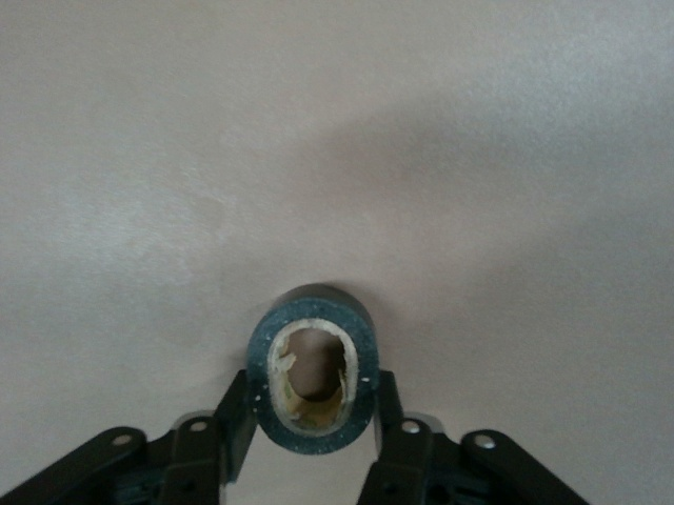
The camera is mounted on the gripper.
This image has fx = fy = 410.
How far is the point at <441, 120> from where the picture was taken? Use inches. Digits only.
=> 5.5
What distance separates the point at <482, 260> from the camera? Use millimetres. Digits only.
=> 149
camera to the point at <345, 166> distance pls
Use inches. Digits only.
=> 5.7
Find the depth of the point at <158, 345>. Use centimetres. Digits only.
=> 15.7
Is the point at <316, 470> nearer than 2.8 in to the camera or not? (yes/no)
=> no
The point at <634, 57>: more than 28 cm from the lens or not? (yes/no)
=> no
